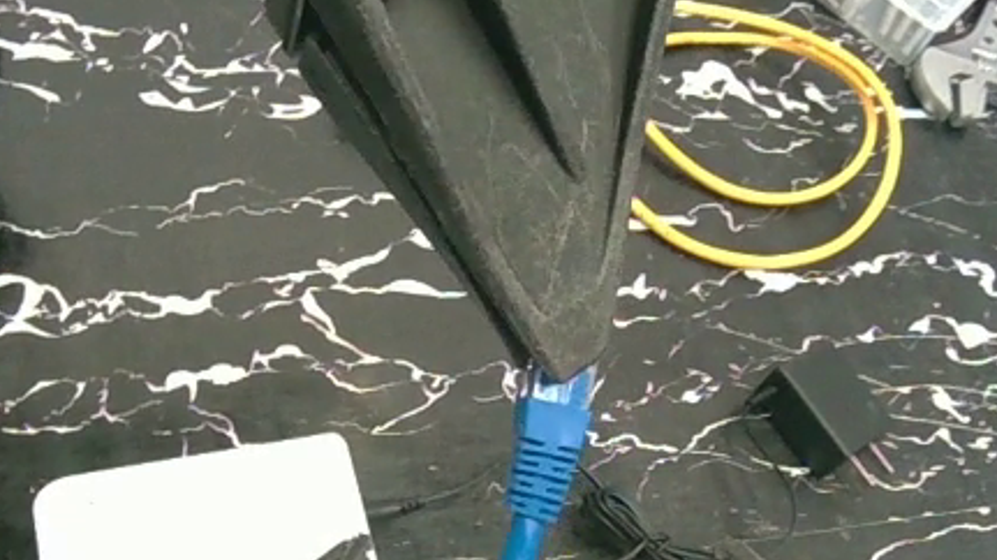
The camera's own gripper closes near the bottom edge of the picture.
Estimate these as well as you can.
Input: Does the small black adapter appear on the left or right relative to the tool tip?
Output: Right
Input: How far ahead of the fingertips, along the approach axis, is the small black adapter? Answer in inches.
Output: 7.8 in
